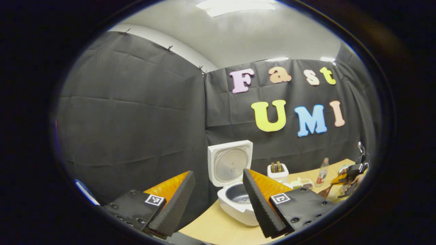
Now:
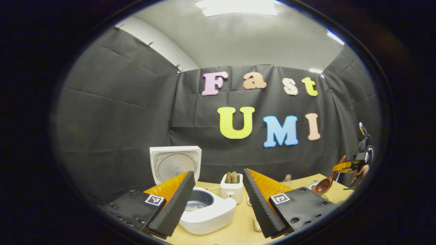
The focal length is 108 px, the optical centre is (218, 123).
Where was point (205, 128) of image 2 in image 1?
[241, 124]
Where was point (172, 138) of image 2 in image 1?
[209, 137]
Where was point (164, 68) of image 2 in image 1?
[189, 70]
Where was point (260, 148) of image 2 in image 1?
[295, 138]
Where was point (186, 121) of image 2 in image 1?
[222, 119]
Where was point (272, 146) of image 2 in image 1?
[305, 135]
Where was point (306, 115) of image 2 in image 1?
[330, 103]
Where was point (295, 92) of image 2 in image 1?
[317, 82]
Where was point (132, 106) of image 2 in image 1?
[168, 110]
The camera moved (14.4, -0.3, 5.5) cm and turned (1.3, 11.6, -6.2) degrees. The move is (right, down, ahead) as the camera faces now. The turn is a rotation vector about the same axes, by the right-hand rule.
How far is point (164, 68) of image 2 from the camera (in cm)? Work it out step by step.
Match in image 1: (189, 70)
Lens distortion: too large to triangulate
Depth by eye ≈ 104.0 cm
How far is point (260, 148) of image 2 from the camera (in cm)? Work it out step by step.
Match in image 1: (295, 138)
Lens distortion: too large to triangulate
Depth by eye ≈ 87.0 cm
